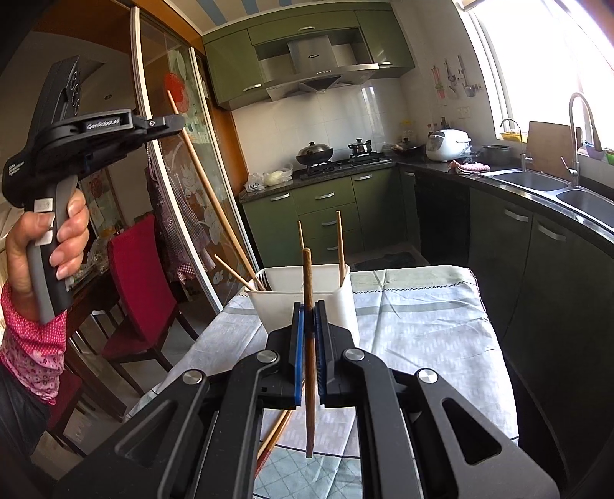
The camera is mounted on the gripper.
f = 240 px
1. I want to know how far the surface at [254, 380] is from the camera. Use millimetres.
Approx. 65mm
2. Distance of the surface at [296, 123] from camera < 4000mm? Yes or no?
Yes
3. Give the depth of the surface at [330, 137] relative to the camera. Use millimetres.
Approx. 2062mm
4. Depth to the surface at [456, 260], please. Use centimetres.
Approx. 116.0cm
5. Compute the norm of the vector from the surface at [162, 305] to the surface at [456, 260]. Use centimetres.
Approx. 169.1cm
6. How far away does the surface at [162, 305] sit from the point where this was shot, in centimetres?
Approx. 113.7cm
